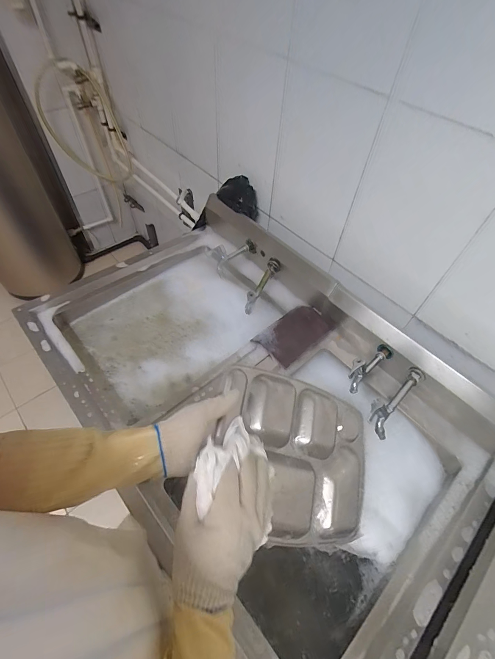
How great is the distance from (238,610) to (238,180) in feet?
3.884

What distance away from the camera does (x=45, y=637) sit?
0.759 feet

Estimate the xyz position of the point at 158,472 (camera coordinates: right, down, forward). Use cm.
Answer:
(-12.3, 19.7, 43.4)

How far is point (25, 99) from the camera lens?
133.0 centimetres

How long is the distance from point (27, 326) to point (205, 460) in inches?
28.70

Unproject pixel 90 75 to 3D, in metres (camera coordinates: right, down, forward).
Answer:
(-0.561, -0.907, 1.126)

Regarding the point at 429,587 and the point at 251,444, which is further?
the point at 429,587

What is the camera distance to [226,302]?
3.468 ft

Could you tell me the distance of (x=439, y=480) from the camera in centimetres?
78.3

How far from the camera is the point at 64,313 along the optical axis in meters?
0.945

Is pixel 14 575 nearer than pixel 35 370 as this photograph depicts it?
Yes

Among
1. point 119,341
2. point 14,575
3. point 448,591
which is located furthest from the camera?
point 119,341

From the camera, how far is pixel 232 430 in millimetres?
477

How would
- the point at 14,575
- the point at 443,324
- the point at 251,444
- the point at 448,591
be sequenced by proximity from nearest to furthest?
the point at 14,575 → the point at 251,444 → the point at 448,591 → the point at 443,324

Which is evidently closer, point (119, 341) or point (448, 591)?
point (448, 591)

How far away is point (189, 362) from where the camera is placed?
36.83 inches

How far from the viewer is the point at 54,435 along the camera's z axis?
1.358 feet

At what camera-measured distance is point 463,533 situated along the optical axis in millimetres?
675

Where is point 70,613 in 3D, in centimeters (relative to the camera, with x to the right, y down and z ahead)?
(-14.7, 23.6, 26.2)

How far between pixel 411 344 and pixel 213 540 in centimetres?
70.6

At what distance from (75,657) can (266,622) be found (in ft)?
1.766

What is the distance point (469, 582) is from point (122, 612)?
2.091 feet

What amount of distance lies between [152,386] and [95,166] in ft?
4.481
